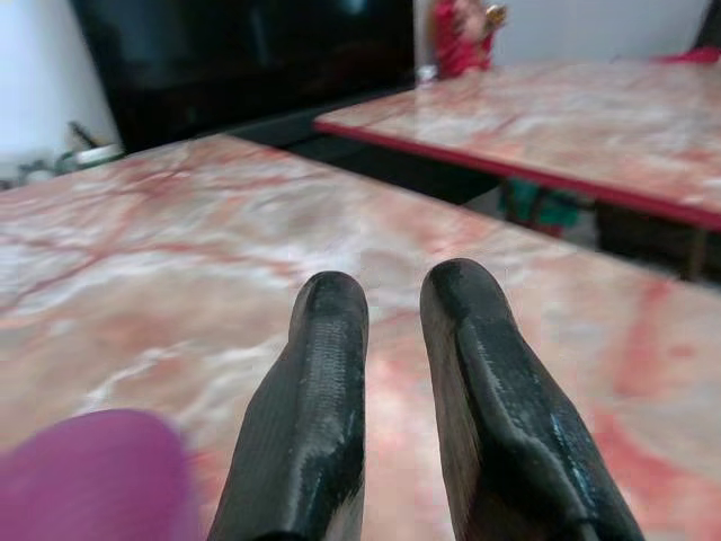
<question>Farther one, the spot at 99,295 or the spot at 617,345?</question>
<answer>the spot at 99,295</answer>
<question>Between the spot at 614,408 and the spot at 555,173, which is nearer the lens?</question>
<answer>the spot at 614,408</answer>
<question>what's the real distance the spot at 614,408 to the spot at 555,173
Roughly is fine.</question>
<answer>0.40m</answer>
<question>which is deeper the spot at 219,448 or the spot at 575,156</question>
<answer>the spot at 575,156</answer>
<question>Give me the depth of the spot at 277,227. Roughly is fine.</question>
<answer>0.47m</answer>
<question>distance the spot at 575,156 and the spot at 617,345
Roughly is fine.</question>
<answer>0.41m</answer>
